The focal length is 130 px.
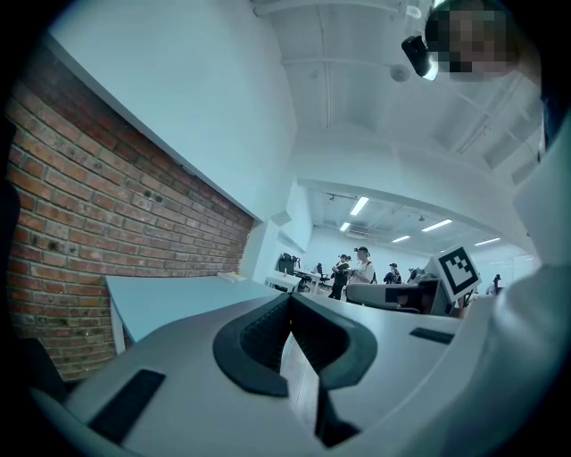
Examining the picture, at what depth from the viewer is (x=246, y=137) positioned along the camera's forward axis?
93.0cm

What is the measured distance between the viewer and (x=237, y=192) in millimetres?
1014

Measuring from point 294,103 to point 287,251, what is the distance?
306.9 cm

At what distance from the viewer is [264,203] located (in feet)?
4.841

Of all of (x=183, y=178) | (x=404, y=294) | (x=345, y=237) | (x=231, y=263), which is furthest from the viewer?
(x=345, y=237)

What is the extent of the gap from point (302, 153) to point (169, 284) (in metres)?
2.050

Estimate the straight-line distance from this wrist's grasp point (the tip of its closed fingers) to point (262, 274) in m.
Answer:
1.683

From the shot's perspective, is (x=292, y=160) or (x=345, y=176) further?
(x=292, y=160)

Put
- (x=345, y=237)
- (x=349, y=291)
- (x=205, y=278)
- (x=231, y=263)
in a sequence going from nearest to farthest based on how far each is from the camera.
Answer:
(x=349, y=291), (x=205, y=278), (x=231, y=263), (x=345, y=237)

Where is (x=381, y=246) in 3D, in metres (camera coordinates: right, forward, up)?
(3.916, 4.903, -0.835)

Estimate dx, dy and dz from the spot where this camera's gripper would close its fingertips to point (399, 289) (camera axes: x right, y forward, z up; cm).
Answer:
(13.1, 1.9, -2.5)

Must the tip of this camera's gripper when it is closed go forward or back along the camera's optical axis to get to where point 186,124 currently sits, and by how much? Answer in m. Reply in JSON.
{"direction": "forward", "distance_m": 0.368}

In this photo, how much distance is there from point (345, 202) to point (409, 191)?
2432mm

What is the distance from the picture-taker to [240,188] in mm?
1035

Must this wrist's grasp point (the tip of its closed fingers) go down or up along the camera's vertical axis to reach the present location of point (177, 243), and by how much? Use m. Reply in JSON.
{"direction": "down", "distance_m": 0.052}

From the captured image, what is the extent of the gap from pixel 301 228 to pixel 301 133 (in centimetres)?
240.8

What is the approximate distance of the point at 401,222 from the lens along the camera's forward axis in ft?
12.974

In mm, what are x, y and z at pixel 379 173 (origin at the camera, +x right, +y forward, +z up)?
(1200, 1482, 690)

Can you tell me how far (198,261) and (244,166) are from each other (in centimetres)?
83.4

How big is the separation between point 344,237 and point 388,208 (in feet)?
7.104

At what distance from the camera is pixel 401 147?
1.515 metres

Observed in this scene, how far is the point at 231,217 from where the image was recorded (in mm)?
1207

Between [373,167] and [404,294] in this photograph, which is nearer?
[404,294]

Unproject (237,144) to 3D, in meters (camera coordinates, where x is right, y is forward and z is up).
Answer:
(-0.360, 0.867, 0.607)

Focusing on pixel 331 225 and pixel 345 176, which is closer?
pixel 345 176

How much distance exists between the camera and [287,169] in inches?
69.63

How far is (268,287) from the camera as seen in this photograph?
1264 mm
